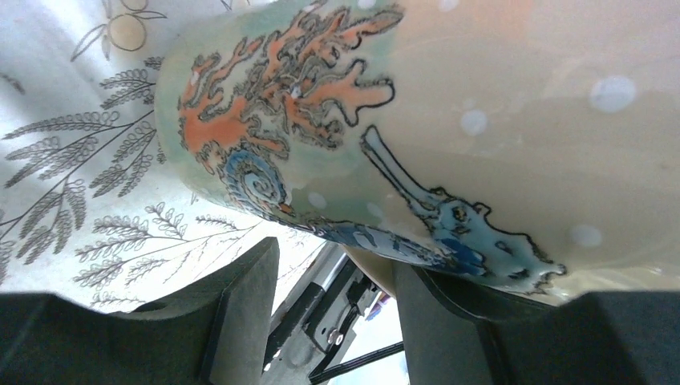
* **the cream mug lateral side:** right
